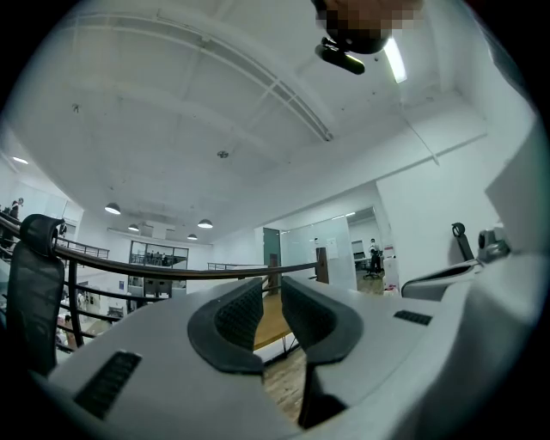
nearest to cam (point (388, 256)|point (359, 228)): Point (388, 256)
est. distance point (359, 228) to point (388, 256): 3.45 metres
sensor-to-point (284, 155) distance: 2.92 metres
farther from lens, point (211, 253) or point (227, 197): Point (211, 253)
